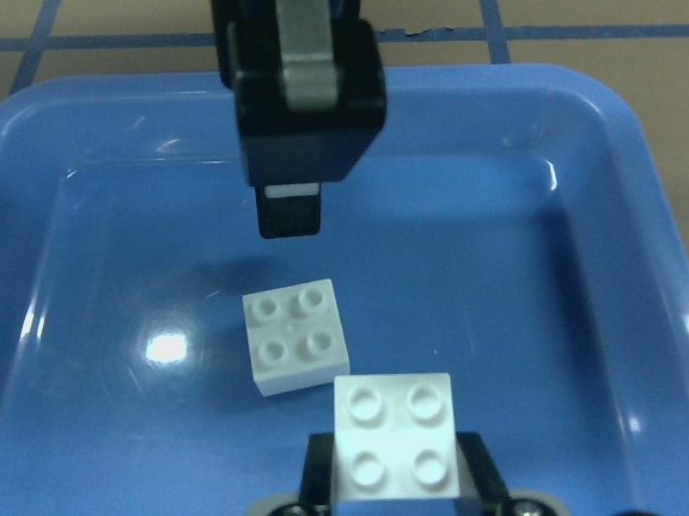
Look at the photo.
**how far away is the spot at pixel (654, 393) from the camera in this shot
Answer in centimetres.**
Depth: 18 centimetres.

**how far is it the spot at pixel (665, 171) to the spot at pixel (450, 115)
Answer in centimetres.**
Roughly 10 centimetres.

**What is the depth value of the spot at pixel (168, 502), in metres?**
Close to 0.18 metres.

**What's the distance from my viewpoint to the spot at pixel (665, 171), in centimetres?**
Close to 24 centimetres.

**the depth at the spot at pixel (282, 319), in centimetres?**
The camera is 19 centimetres from the spot at pixel (282, 319).

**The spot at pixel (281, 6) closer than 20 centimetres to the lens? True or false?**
True

